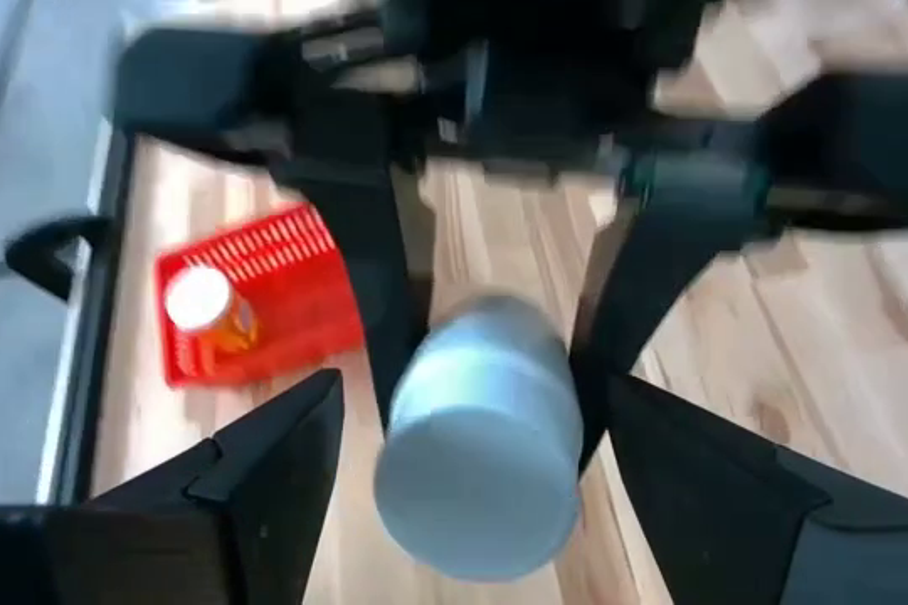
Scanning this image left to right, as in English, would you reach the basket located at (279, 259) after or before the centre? before
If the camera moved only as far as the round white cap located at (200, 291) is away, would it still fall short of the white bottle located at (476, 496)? no
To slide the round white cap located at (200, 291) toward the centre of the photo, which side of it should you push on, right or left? left
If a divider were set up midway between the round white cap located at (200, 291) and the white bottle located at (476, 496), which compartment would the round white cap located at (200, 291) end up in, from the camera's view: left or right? left
